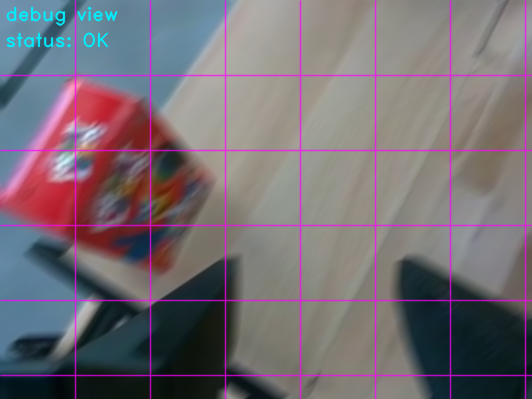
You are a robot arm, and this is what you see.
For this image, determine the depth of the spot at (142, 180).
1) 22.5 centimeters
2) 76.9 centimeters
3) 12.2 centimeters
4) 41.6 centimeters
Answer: 1)
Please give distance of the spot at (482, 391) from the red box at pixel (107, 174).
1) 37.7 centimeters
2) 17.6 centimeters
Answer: 2)
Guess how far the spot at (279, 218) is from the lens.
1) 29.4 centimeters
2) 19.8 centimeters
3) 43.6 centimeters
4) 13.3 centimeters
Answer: 1)
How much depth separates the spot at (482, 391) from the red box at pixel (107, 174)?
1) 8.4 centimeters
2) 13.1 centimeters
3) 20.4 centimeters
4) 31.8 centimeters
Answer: 2)
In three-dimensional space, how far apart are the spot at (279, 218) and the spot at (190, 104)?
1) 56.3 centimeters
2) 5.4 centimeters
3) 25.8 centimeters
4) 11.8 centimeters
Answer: 4)
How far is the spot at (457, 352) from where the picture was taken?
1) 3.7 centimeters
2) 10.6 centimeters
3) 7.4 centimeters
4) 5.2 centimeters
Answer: 3)
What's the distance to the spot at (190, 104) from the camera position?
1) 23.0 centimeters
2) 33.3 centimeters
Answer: 2)
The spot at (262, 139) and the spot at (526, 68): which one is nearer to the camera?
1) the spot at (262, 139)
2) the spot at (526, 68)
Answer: 1)
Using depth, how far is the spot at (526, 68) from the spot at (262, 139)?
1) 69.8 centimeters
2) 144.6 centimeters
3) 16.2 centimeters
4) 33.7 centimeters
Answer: 4)
